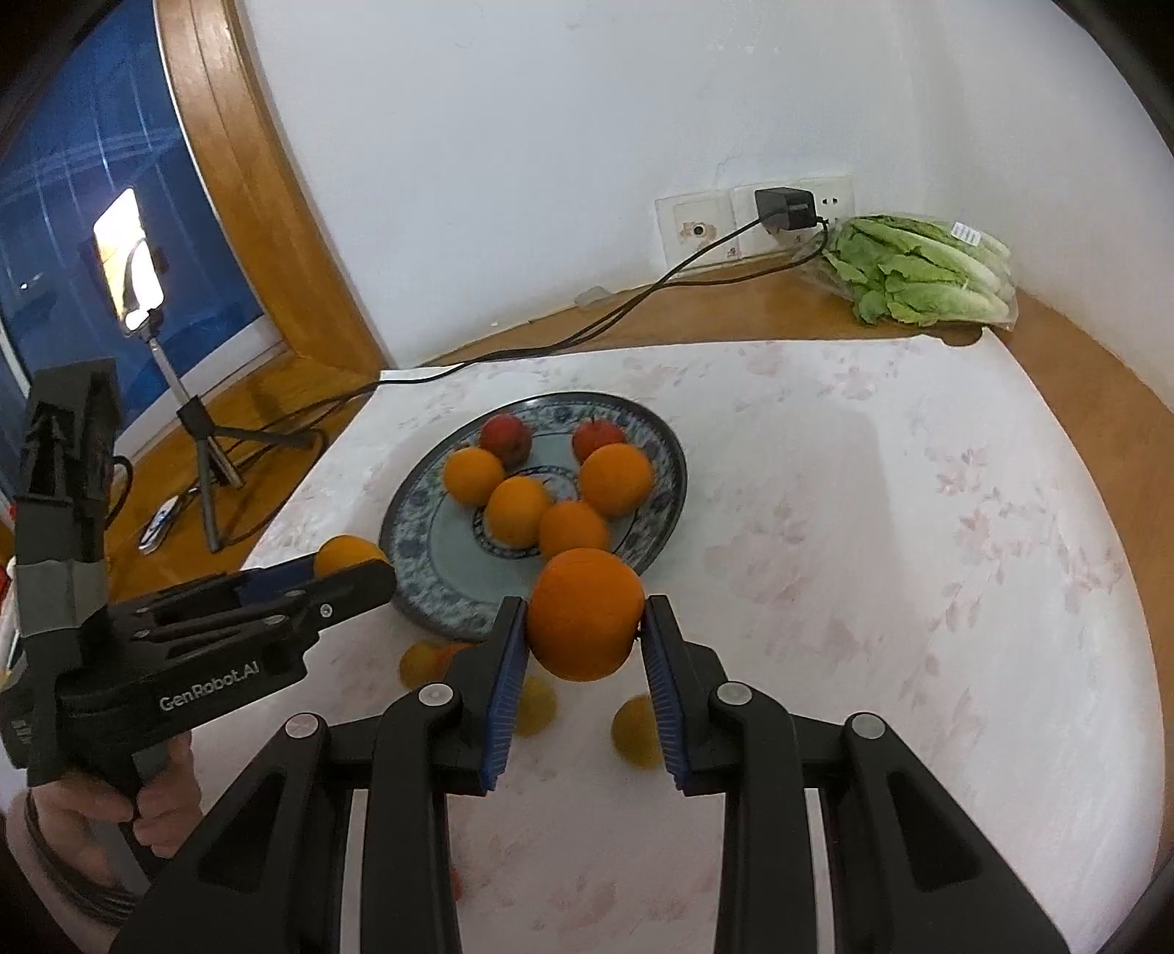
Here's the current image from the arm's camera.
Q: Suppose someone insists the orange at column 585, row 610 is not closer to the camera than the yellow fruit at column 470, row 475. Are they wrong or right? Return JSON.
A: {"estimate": "wrong"}
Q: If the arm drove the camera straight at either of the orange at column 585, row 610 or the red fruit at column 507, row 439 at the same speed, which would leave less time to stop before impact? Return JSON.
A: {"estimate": "the orange"}
